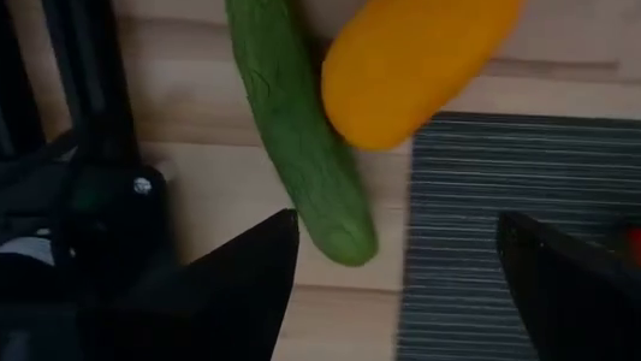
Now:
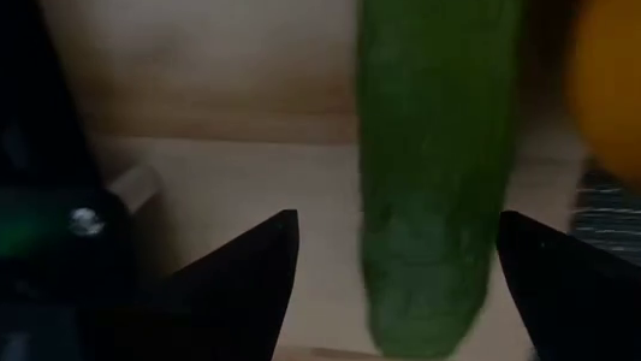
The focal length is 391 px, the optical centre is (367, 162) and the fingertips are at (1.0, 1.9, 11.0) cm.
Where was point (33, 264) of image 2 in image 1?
[107, 211]
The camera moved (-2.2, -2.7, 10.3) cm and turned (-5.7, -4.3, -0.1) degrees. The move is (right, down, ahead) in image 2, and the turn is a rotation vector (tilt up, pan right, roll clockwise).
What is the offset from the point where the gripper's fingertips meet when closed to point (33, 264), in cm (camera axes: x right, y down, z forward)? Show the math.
In image 1: (107, 211)
Lens distortion: small
Corrected for the turn = (107, 211) rotated by (5.7, 4.3, 0.1) degrees = (149, 170)
Disparity in x = 149 − 33 = 116 px
Pixels from centre = 149 − 367 = -218 px
Depth = (focal length × move right − pixels from centre × move ahead) ÷ disparity = (391 × (-2.2) − (-218) × 10.3) ÷ 116 = (-860.2 − (-2245.4)) ÷ 116 = 1385.2 ÷ 116 = 11.9 cm
Right of the camera ≈ -10.3 cm
Down from the camera ≈ 3.2 cm
Offset = (right, down, depth) − fingertips = (-10.3, 3.2, 11.9) − (1.0, 1.9, 11.0) = (-11.3, 1.3, 0.9) cm
Between the fingers? no
